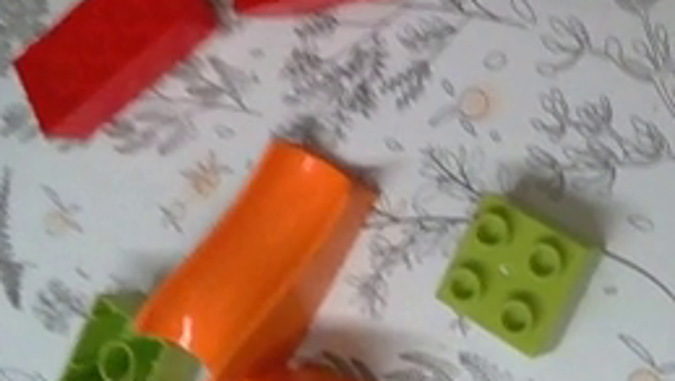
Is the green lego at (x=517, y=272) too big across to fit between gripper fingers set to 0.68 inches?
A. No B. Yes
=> B
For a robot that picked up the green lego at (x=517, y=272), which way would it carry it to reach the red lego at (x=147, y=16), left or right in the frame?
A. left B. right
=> A
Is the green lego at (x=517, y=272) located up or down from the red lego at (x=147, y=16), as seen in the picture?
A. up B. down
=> B
